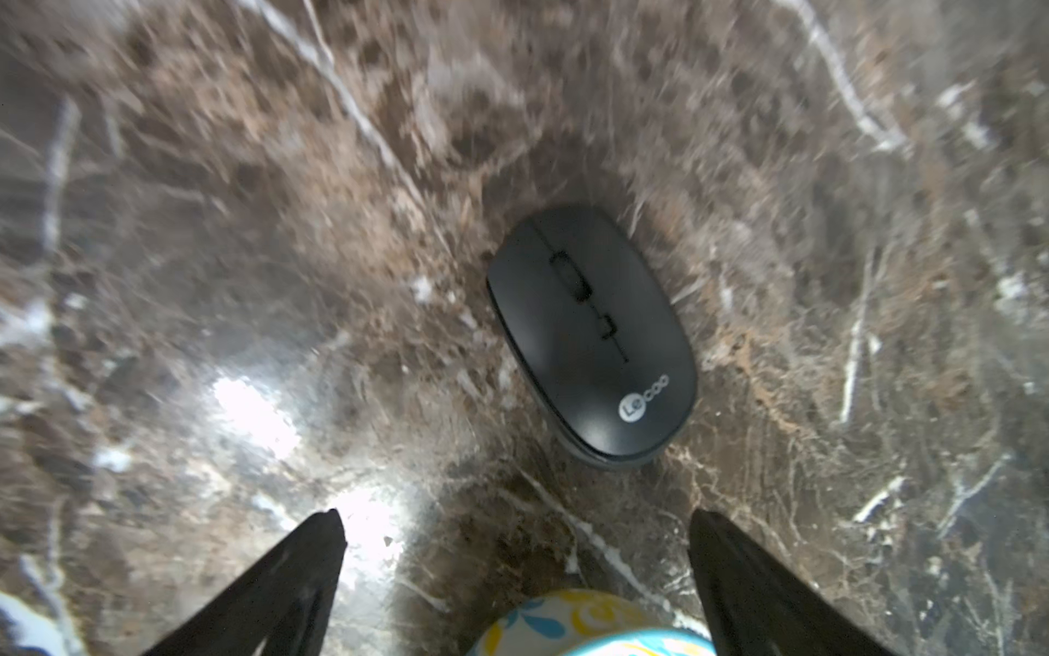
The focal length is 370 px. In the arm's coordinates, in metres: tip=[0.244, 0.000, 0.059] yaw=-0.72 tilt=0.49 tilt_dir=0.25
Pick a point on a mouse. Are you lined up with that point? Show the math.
Mouse: at (584, 310)
Going straight down, the gripper lands at: (480, 451)
Gap right in the image ≈ 0.033 m
Gap up in the image ≈ 0.050 m
Image right, in the arm's axes = (cos(yaw), sin(yaw)) = (cos(-0.72), sin(-0.72)) = (0.752, -0.659)
Image up, in the arm's axes = (-sin(yaw), cos(yaw)) = (0.659, 0.752)
Move = gap right × image right + gap up × image up = 0.033 × (0.752, -0.659) + 0.050 × (0.659, 0.752) = (0.058, 0.016) m
Target = tip + move = (0.244, 0.000) + (0.058, 0.016) = (0.302, 0.016) m
Distance to move = √(0.058² + 0.016²) = 0.060 m
Lined up (within 0.02 m)? 0.060 ≥ 0.02, so no
